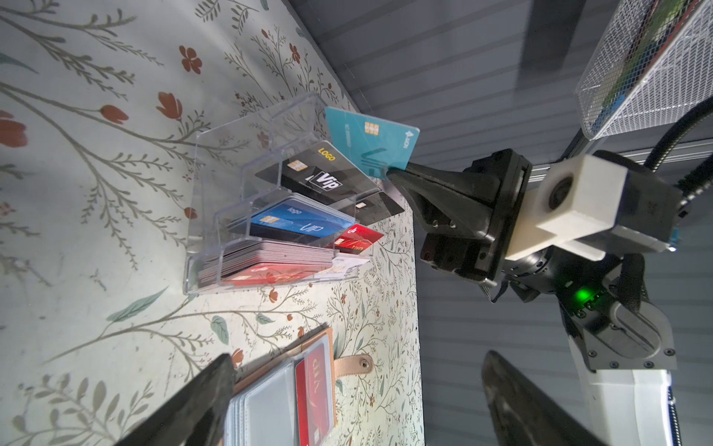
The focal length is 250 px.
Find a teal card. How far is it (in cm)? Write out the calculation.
Location: (370, 140)
Opposite edges: (331, 136), (410, 157)
Span in pixels = √((410 − 331)² + (157 − 136)²) = 82 px
Actual span ≈ 5.4 cm
Depth = focal length × actual span ÷ span in pixels = 250 × 5.4 ÷ 82 = 16.5 cm
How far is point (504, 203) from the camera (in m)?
0.190
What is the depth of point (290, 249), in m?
0.171
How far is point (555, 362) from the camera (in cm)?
64.6
